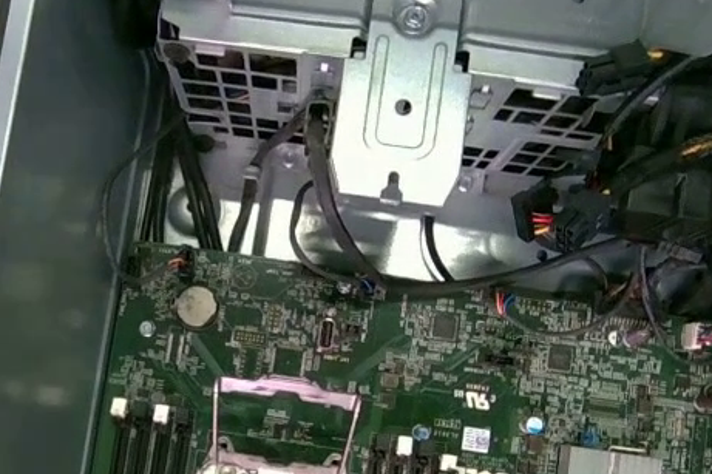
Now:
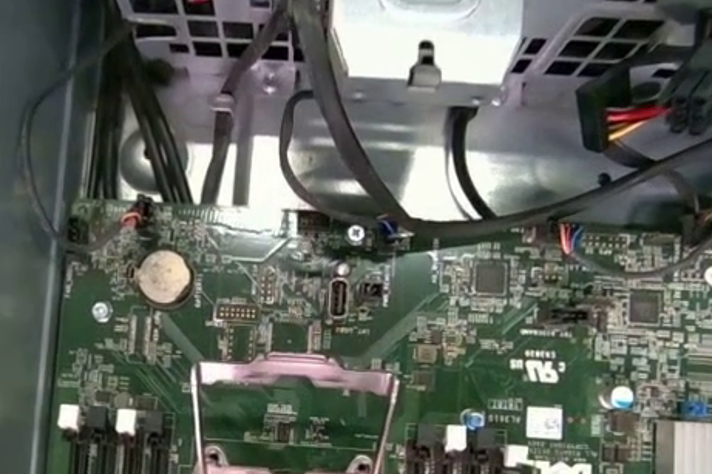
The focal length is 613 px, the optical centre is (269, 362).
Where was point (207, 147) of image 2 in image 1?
[236, 204]
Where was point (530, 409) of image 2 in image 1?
[466, 429]
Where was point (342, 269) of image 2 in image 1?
[331, 312]
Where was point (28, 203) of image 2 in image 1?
[102, 247]
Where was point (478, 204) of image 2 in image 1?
[441, 269]
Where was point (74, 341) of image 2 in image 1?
[124, 349]
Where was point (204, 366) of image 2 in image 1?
[223, 380]
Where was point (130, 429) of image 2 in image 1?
[163, 420]
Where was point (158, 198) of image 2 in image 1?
[196, 243]
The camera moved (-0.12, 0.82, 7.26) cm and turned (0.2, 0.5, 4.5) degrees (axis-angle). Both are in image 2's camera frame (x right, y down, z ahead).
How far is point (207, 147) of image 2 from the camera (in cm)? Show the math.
Same point in image 1: (236, 204)
Lens distortion: small
With the camera's turn undone = (236, 204) rotated by (-0.2, -0.5, -4.5) degrees = (218, 209)
Parallax in y = 209 - 147 = 62 px
Pixels from centre = 209 - 362 = -153 px
Depth = (focal length * move down - pixels from centre * move ahead) / parallax = (613 * 0.82 - (-153) * 7.26) / 62 = (502.66 - (-1110.78)) / 62 = 1613.44 / 62 = 26.0 cm
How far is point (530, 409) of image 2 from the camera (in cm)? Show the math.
Same point in image 1: (466, 429)
Lens distortion: small
With the camera's turn undone = (466, 429) rotated by (-0.2, -0.5, -4.5) degrees = (465, 416)
Parallax in x = 465 - 530 = -65 px
Pixels from centre = 465 - 269 = 196 px
Depth = (focal length * move right - pixels from centre * move ahead) / parallax = (613 * (-0.12) - 196 * 7.26) / (-65) = (-73.56 - 1422.96) / (-65) = -1496.52 / (-65) = 23.0 cm
